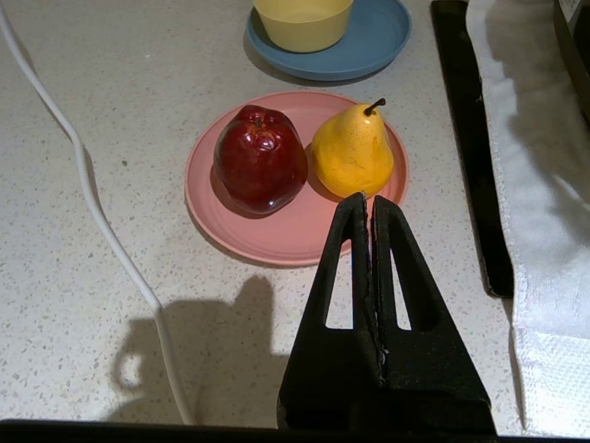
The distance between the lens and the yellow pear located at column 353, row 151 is 0.312 m.
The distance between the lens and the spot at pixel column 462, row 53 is 0.485 m.
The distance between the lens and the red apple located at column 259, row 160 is 0.300 m.
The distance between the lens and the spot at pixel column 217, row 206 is 0.360 m.
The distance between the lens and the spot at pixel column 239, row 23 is 0.539 m.
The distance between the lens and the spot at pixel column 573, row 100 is 0.401 m.
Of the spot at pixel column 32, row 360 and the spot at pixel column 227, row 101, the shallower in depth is the spot at pixel column 32, row 360.
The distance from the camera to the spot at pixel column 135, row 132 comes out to 0.432 m.
